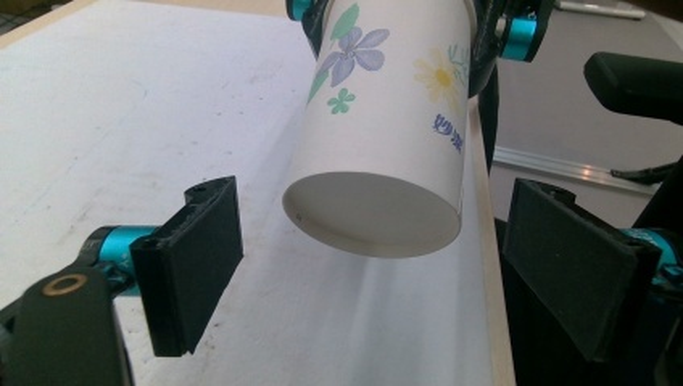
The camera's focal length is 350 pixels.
Prompt: Need the farther of the spot at (558, 21) and the spot at (651, 103) from the camera. Answer in a sentence.
Response: It would be the spot at (558, 21).

Prompt: Now determine: the spot at (13, 150) or the spot at (145, 290), which is farther from the camera? Answer in a sentence.
Response: The spot at (13, 150), it's more distant.

Prompt: What's the camera's distance to the spot at (374, 237)? Tell me briefly.
Response: Depth: 11.7 centimeters.

Prompt: Given the spot at (342, 110) and the spot at (169, 123), return the one closer to the camera. Answer in a sentence.
Response: The spot at (342, 110) is closer to the camera.

